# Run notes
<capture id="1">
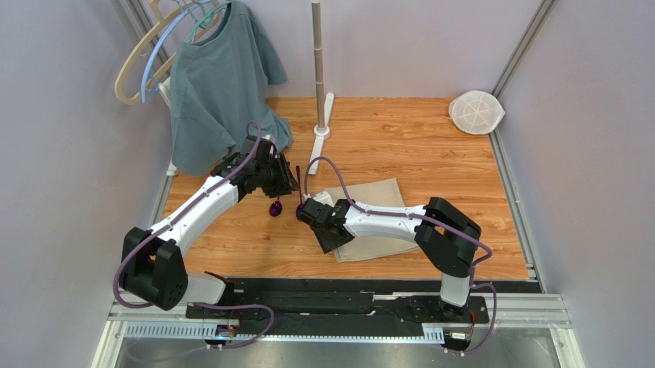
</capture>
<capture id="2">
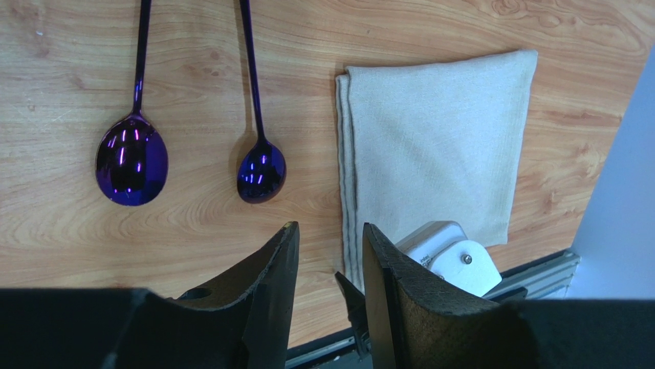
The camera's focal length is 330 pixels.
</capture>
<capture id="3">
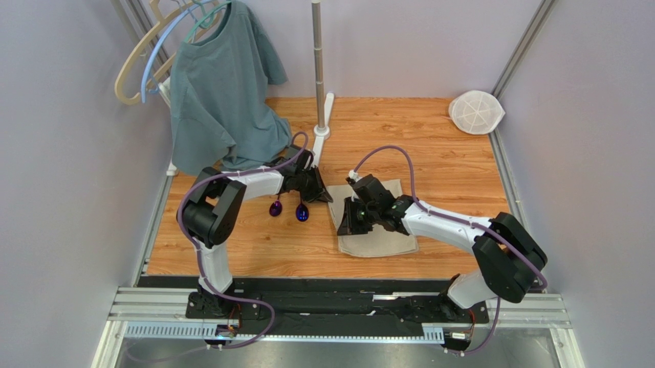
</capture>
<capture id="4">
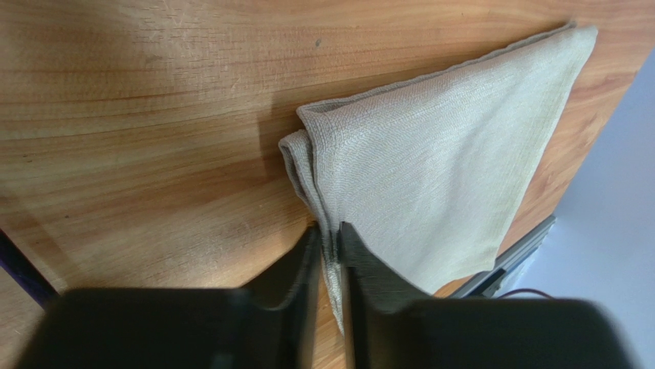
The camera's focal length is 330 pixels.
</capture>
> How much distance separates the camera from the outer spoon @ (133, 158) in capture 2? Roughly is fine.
0.19 metres.
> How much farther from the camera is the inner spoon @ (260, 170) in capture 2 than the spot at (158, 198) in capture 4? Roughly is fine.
0.13 metres.
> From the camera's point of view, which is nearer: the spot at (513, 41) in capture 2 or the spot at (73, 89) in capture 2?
The spot at (73, 89) in capture 2.
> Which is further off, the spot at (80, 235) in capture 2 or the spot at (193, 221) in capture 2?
The spot at (193, 221) in capture 2.
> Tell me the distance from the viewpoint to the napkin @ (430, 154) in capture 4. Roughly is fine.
0.18 metres.
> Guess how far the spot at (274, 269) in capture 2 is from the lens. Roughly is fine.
0.09 metres.
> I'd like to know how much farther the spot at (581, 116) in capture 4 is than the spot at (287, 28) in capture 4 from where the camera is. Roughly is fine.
0.29 metres.
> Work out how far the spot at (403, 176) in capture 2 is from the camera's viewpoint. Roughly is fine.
0.34 metres.
